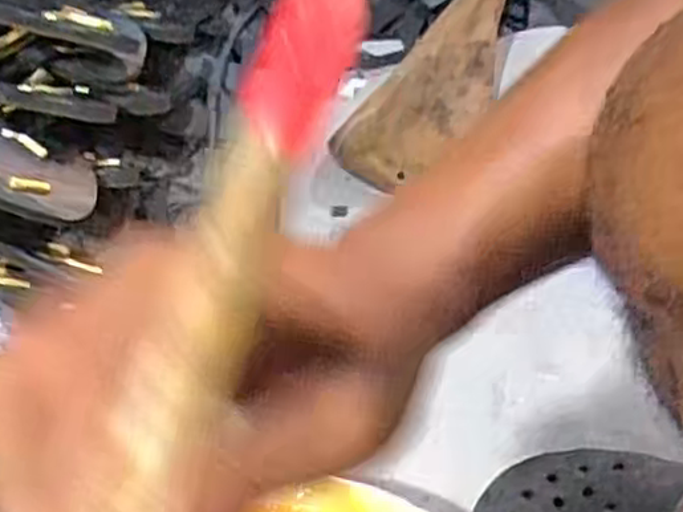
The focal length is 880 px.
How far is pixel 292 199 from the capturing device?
2.557ft

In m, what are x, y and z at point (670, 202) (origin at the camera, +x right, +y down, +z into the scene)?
(0.077, -0.012, 0.210)

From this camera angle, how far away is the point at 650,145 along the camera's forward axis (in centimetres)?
21.8

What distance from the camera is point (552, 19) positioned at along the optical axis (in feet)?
2.662

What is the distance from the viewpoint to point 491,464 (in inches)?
26.10

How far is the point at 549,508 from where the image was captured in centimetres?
56.6

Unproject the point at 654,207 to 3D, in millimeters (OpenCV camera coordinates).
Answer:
(75, -11, 215)

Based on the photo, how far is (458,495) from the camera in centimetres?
66.4

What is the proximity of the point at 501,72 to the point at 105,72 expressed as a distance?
12.89 inches

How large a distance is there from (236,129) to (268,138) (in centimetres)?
2.9

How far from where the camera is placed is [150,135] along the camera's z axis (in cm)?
76.1

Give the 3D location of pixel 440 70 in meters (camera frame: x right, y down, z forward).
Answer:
(0.080, -0.147, 0.736)

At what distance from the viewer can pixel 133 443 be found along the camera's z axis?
0.157m

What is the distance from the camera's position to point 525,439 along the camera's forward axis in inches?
25.93
